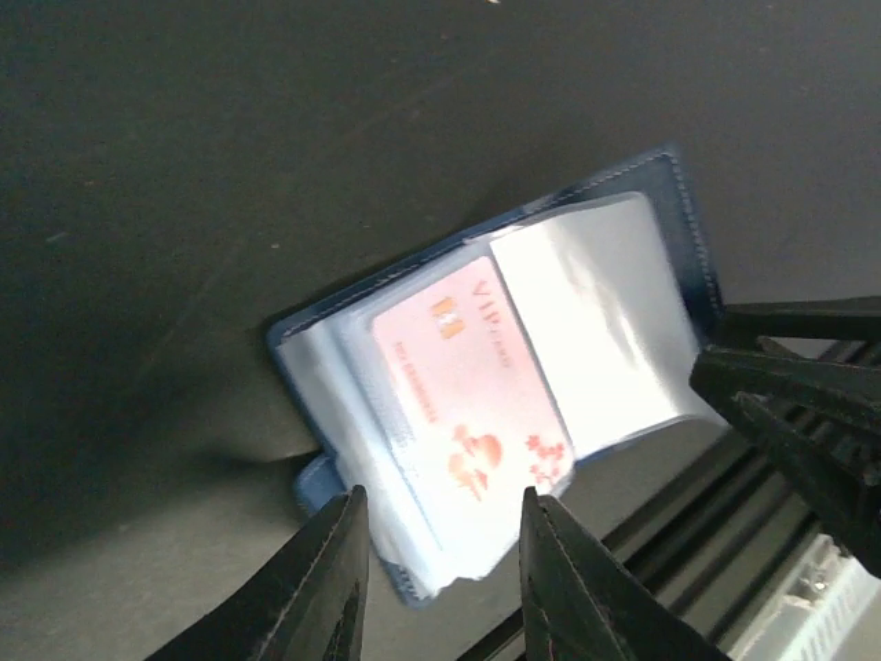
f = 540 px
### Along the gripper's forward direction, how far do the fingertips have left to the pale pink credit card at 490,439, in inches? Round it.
3

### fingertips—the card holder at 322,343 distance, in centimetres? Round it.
7

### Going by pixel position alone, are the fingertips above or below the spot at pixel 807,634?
above

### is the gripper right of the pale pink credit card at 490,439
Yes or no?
no

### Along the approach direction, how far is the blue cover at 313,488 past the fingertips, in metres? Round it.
0.05

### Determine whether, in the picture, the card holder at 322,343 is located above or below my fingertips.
above

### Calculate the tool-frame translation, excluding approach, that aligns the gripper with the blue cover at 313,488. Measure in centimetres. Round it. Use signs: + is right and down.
-4, 4

